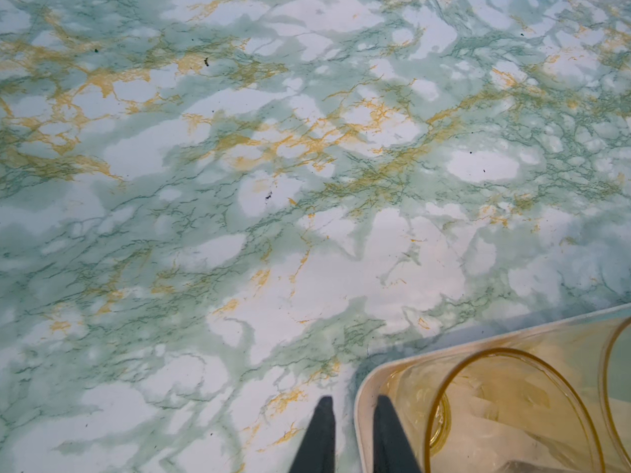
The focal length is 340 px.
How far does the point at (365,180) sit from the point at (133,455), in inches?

11.1 inches.

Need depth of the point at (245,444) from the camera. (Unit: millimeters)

266 millimeters.

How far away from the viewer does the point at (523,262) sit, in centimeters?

32.5 centimeters.

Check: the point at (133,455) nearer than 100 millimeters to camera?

No.

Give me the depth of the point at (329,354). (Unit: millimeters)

289 millimeters.

